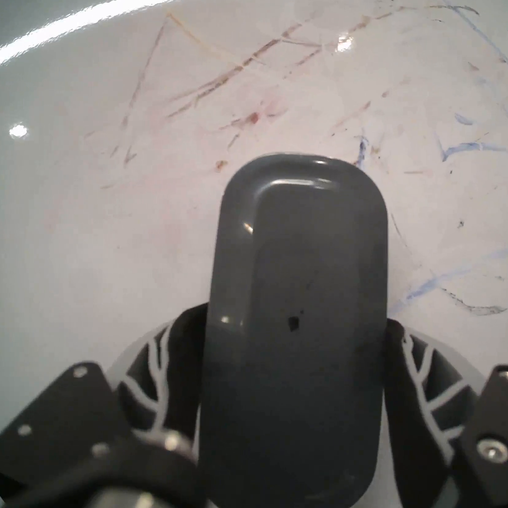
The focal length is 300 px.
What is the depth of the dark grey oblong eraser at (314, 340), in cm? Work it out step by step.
Real size ≈ 5.7 cm
Edges: (206, 334), (381, 344)
Apparent size = √((381 - 206)² + (344 - 334)²) = 175 px
Depth = focal length · real size / apparent size = 300 · 5.7 / 175 = 9.8 cm
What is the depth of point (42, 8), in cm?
11.8
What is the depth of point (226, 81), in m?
0.13
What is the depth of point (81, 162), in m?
0.11
